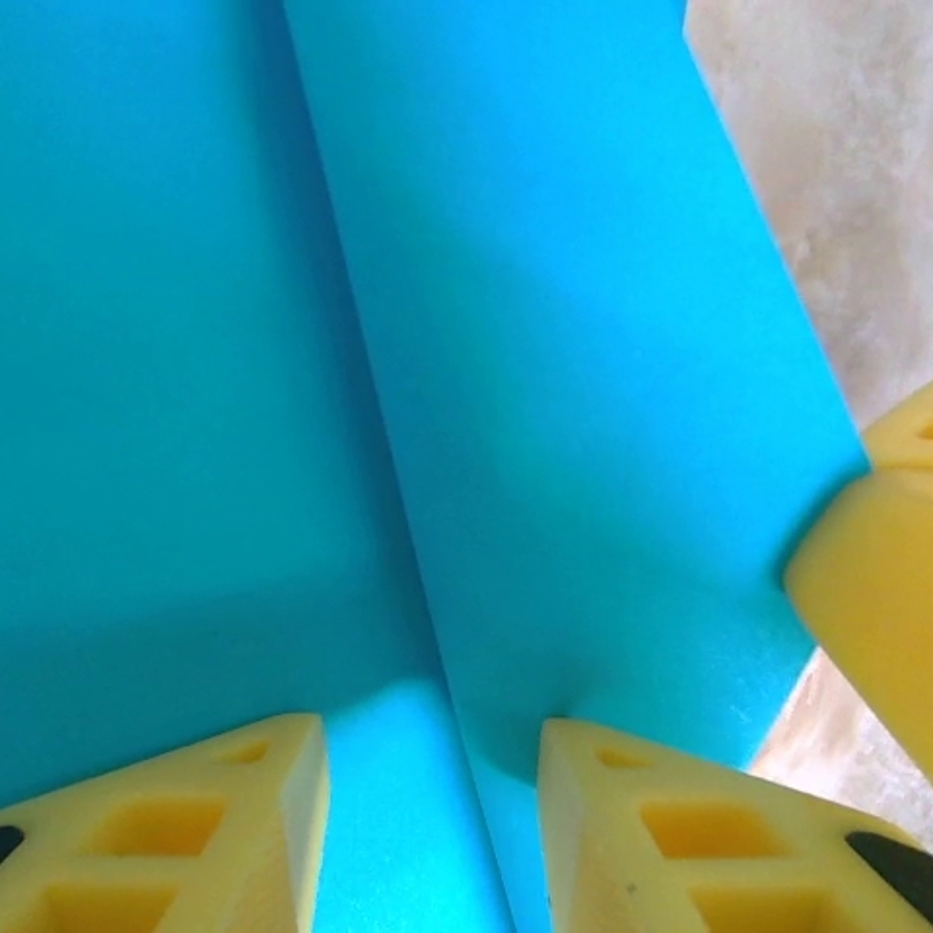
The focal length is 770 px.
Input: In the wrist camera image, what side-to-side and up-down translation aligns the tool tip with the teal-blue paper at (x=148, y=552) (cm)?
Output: 2.8 to the left; 3.1 up
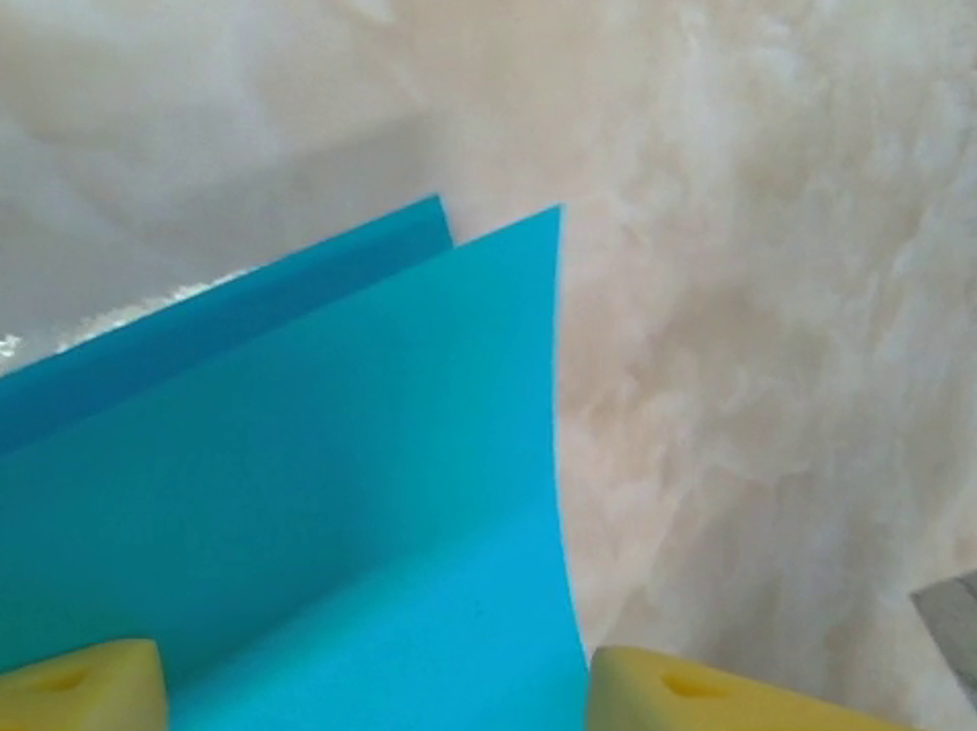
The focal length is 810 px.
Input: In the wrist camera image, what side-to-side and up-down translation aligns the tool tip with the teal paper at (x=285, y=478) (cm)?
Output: 1.3 to the left; 1.1 up
